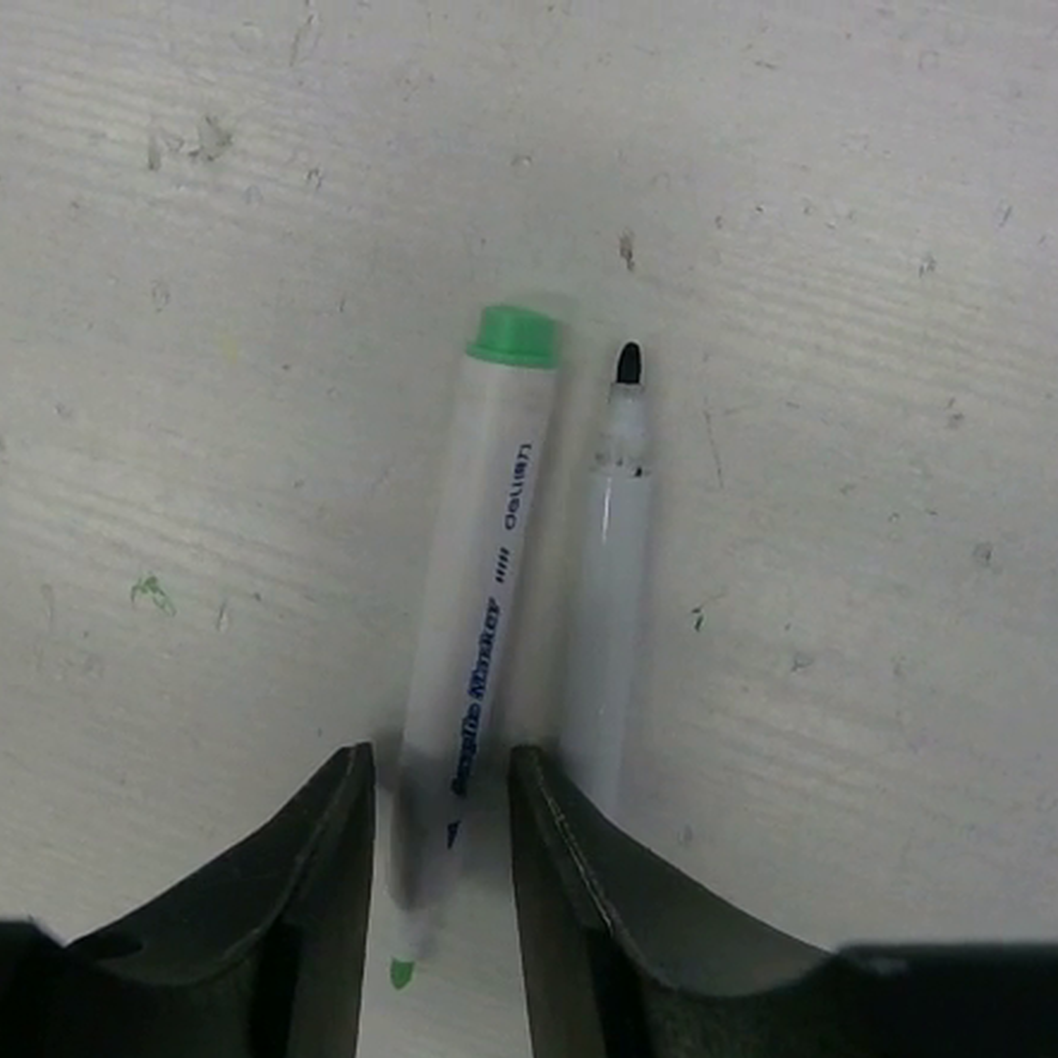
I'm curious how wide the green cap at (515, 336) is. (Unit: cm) 1.0 cm
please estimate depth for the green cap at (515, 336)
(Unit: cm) 12.5 cm
